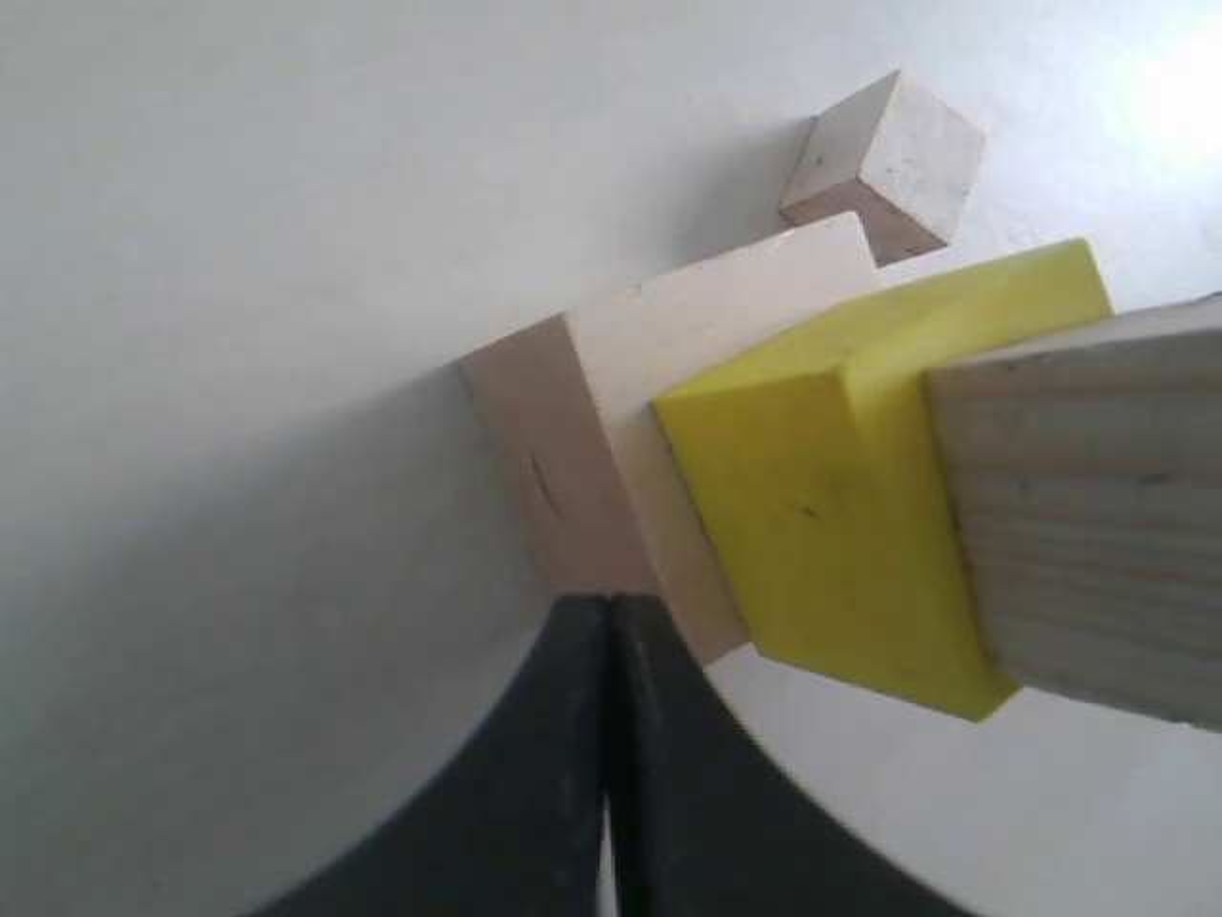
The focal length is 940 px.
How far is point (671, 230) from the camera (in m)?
0.288
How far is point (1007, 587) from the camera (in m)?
0.132
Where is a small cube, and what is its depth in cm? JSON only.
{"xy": [892, 157], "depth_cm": 27.5}
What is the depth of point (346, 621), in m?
0.241
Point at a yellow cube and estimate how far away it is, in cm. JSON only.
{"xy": [804, 447], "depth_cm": 14.9}
